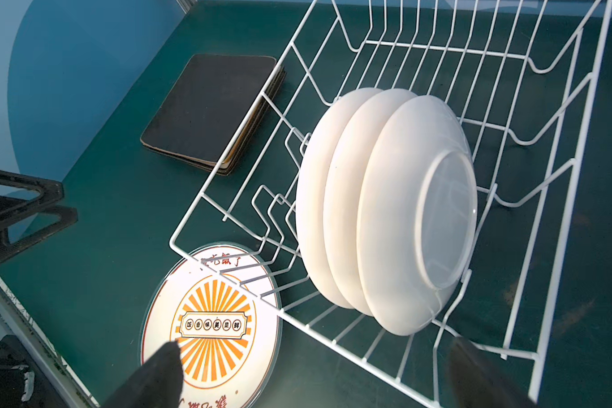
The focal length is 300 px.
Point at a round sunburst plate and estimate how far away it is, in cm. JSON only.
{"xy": [223, 329], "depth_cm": 38.0}
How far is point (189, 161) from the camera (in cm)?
49.1
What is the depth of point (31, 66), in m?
0.593
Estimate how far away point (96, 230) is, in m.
0.541
